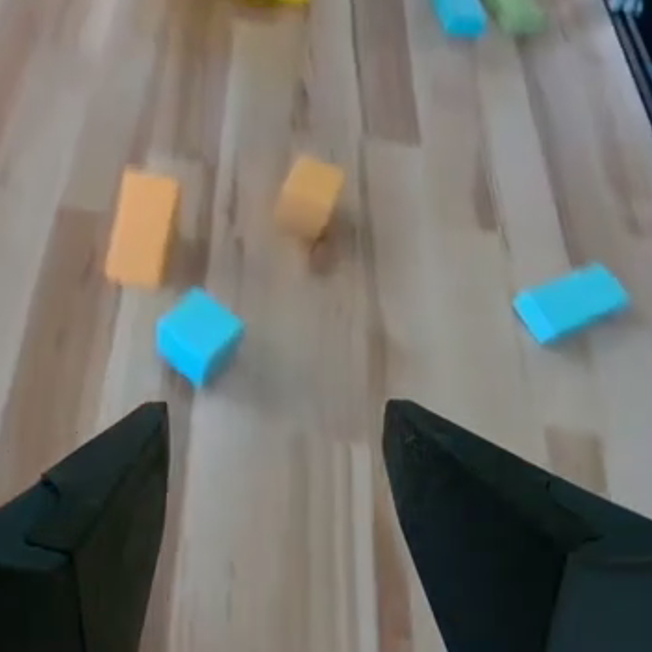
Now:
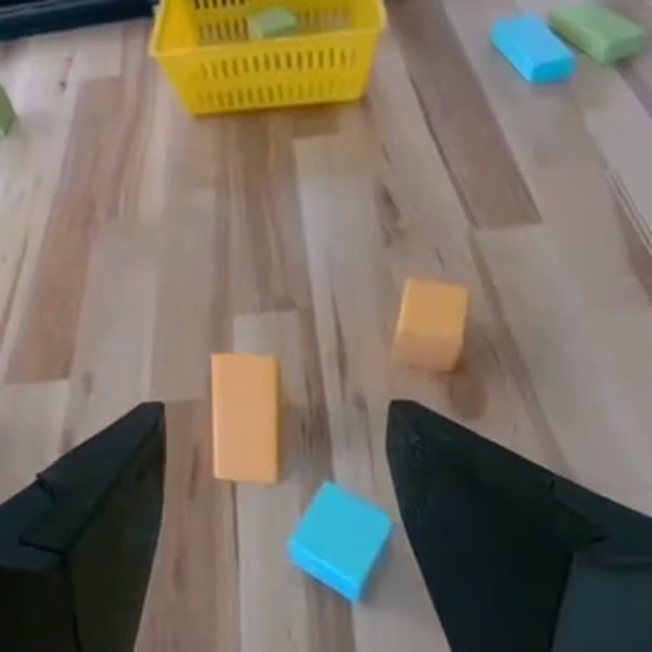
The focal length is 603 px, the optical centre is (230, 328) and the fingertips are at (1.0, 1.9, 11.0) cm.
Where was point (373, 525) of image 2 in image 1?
[224, 324]
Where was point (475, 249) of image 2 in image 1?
[361, 153]
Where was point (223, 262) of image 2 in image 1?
[149, 106]
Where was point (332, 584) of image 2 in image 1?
[182, 369]
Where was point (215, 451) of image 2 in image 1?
[110, 252]
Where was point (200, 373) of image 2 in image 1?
[110, 191]
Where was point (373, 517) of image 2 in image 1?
[226, 319]
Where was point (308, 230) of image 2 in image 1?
[229, 101]
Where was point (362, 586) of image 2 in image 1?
[207, 368]
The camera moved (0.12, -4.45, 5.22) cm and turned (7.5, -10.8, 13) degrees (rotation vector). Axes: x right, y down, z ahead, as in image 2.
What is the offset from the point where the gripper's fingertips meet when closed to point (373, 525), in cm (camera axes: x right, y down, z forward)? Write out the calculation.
Match in image 1: (224, 324)
Lens distortion: small
Without the rotation = (224, 324) rotated by (-7.5, 10.8, -13) degrees = (347, 392)
Parallax in y = 392 − 525 = -133 px
Pixels from centre = 392 − 328 = 64 px
Depth = (focal length × move down − pixels from centre × move ahead) ÷ parallax = (603 × (-4.45) − 64 × 5.22) ÷ (-133) = (-2683.35 − 334.08) ÷ (-133) = -3017.43 ÷ (-133) = 22.7 cm
Right of the camera = (x − centre x) × depth ÷ focal length = (373 − 230) × 22.7 ÷ 603 = 5.4 cm
Down from the camera = (y − centre y) × depth ÷ focal length = (525 − 328) × 22.7 ÷ 603 = 7.4 cm
Offset = (right, down, depth) − fingertips = (5.4, 7.4, 22.7) − (1.0, 1.9, 11.0) = (4.4, 5.5, 11.7) cm
Between the fingers? no
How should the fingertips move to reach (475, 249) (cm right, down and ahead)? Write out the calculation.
Match in image 1: (361, 153)
Lens distortion: small
Without the rotation = (361, 153) rotated by (-7.5, 10.8, -13) degrees = (443, 190)
Parallax in y = 190 − 249 = -59 px
Pixels from centre = 190 − 328 = -138 px
Depth = (focal length × move down − pixels from centre × move ahead) ÷ parallax = (603 × (-4.45) − (-138) × 5.22) ÷ (-59) = (-2683.35 − (-720.36)) ÷ (-59) = -1962.99 ÷ (-59) = 33.3 cm
Right of the camera = (x − centre x) × depth ÷ focal length = (475 − 230) × 33.3 ÷ 603 = 13.5 cm
Down from the camera = (y − centre y) × depth ÷ focal length = (249 − 328) × 33.3 ÷ 603 = -4.4 cm
Offset = (right, down, depth) − fingertips = (13.5, -4.4, 33.3) − (1.0, 1.9, 11.0) = (12.5, -6.3, 22.3) cm
Between the fingers? no
